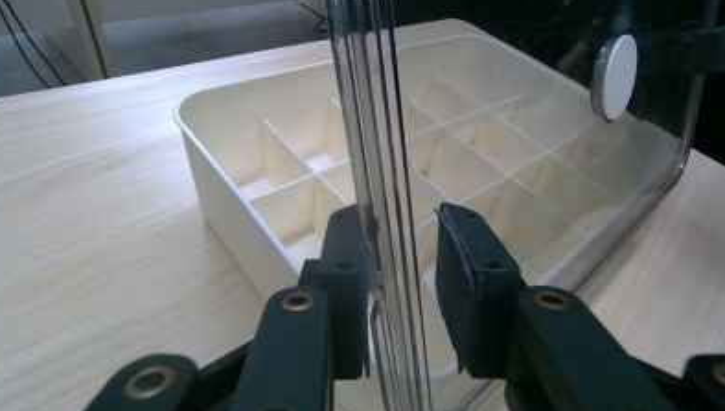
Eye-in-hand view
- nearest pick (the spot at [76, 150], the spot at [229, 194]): the spot at [229, 194]
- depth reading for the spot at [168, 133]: 311 mm
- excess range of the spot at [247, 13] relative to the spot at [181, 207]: 1697 mm
